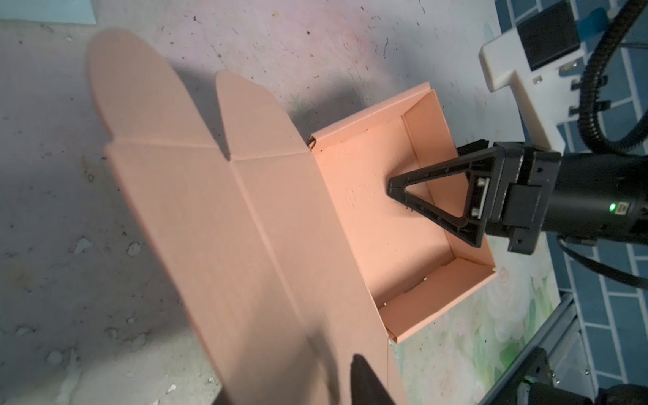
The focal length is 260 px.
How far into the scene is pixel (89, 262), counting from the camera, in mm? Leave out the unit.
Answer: 123
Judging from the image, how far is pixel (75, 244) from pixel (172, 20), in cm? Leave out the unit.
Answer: 14.8
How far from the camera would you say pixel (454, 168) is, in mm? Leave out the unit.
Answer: 209
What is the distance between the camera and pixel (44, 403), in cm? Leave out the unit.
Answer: 10.3
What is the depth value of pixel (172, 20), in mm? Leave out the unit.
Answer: 174
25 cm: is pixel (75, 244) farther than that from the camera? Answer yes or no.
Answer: No
